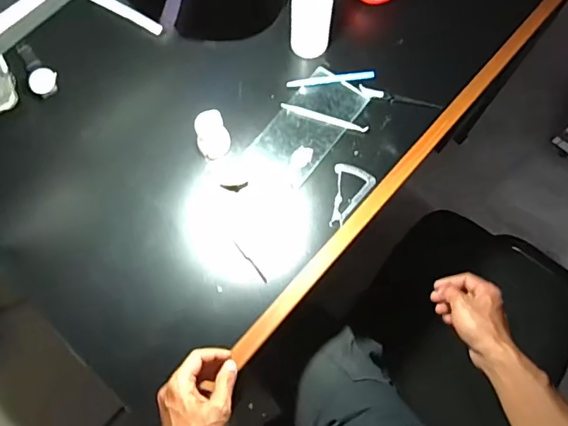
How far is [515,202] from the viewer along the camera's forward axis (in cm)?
174.0

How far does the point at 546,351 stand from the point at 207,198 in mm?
819

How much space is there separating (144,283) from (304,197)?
26.2 cm

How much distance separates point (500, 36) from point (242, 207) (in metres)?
0.656

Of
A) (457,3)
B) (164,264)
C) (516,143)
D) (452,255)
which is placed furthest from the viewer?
(516,143)

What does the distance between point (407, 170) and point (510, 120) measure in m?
1.097

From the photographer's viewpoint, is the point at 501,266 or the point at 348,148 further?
the point at 501,266

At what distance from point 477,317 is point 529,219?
50.96 inches

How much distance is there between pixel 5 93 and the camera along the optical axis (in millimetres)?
734

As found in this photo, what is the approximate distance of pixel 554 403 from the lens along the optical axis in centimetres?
50.8

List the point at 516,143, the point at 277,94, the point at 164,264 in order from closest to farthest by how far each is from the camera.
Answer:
1. the point at 164,264
2. the point at 277,94
3. the point at 516,143

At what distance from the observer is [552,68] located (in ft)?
4.779

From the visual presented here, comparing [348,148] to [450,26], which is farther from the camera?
[450,26]

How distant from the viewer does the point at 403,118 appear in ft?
2.534

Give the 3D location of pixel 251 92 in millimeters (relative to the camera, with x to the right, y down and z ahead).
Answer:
(-53, -196, 787)

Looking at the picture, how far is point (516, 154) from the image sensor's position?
1.675 metres

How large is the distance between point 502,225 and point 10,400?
64.03 inches

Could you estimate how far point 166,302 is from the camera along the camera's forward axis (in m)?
0.689

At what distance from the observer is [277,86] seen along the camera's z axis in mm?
785

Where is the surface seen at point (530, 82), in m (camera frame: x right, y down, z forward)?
(0.777, -0.411, 1.534)

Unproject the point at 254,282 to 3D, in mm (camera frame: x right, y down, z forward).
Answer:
(-42, 98, 688)

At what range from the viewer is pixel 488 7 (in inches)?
38.32

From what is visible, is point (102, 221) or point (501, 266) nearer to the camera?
point (102, 221)
